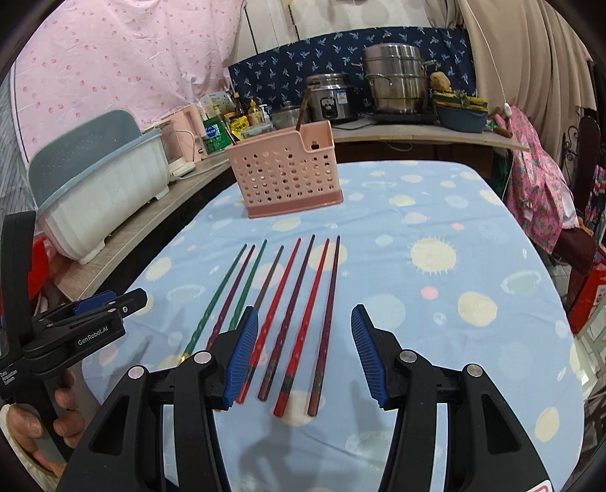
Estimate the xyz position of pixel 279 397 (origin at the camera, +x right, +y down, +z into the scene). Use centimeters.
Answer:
(-2.2, 12.2, 17.2)

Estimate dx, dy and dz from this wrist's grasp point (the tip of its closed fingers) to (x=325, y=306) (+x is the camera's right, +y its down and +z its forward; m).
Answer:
(0.021, 0.019, 0.115)

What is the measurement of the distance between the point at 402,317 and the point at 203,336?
0.720 ft

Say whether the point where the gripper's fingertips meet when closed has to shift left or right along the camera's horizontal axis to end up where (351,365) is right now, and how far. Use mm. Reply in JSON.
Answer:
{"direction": "right", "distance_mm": 40}

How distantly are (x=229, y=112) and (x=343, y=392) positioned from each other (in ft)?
4.819

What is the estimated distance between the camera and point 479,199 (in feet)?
1.088

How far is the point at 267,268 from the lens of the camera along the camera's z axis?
0.315m

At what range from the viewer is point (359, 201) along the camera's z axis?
40.3cm

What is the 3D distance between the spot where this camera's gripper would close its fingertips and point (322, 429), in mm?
102

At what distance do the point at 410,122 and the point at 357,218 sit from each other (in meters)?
0.752

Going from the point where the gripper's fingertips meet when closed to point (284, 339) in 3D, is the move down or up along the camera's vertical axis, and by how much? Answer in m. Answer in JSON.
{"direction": "down", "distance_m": 0.048}

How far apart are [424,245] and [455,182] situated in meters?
0.239

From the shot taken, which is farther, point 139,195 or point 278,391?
point 139,195

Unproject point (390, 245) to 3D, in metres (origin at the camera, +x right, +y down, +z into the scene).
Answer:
(0.113, -0.012, 0.295)

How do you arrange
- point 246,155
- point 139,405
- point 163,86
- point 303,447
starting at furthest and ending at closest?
point 163,86 > point 246,155 > point 303,447 > point 139,405

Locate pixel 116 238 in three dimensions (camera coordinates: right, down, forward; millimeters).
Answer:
(-429, -35, 409)

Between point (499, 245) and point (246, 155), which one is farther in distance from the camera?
point (246, 155)

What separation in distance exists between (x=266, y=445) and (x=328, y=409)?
0.196ft

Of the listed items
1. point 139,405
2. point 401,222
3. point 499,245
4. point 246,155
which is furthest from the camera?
point 246,155

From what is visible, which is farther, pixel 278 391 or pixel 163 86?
pixel 163 86

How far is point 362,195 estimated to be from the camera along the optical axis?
41.9cm

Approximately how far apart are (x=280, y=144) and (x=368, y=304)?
10.96 inches

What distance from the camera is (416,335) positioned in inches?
7.52

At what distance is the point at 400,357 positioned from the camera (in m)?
0.073

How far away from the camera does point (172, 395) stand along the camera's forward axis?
6.1 cm

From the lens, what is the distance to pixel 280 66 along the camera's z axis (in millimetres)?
1037

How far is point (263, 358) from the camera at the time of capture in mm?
209
